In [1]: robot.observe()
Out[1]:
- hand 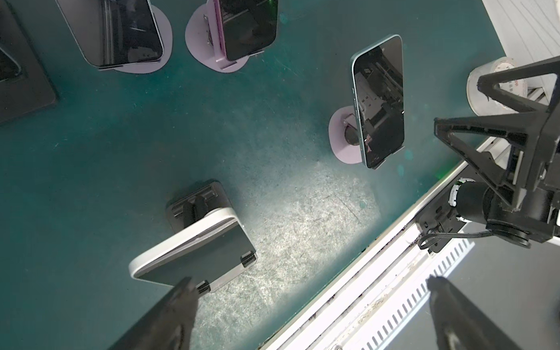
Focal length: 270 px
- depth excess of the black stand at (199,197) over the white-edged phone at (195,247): 14.6 centimetres
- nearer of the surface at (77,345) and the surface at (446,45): the surface at (77,345)
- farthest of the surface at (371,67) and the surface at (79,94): the surface at (79,94)
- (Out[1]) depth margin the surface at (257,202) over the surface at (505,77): 15.7 centimetres
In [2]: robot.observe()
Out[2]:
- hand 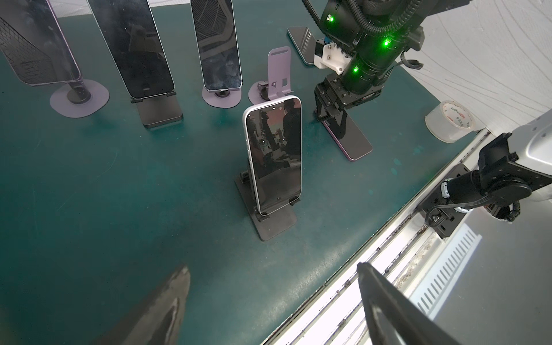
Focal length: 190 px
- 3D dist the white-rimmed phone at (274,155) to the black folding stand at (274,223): 13.2 centimetres
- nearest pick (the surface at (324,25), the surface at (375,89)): the surface at (324,25)
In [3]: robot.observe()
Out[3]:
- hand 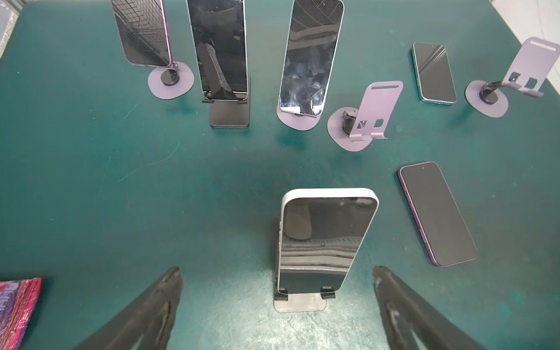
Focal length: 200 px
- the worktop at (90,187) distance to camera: 30.4 centimetres
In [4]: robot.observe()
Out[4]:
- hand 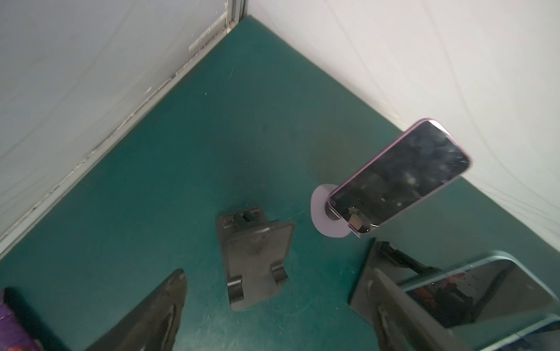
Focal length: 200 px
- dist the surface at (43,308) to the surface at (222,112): 30.7 centimetres
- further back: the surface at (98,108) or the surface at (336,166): the surface at (336,166)
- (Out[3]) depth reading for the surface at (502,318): 27.0 centimetres
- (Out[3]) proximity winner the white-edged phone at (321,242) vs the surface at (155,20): the white-edged phone at (321,242)
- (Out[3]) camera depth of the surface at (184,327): 25.0 centimetres
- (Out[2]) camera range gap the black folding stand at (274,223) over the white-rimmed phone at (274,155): 8.5 centimetres
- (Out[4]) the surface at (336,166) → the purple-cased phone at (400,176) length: 14.0 centimetres
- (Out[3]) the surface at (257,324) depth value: 25.5 centimetres
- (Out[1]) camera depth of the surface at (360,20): 39.1 centimetres
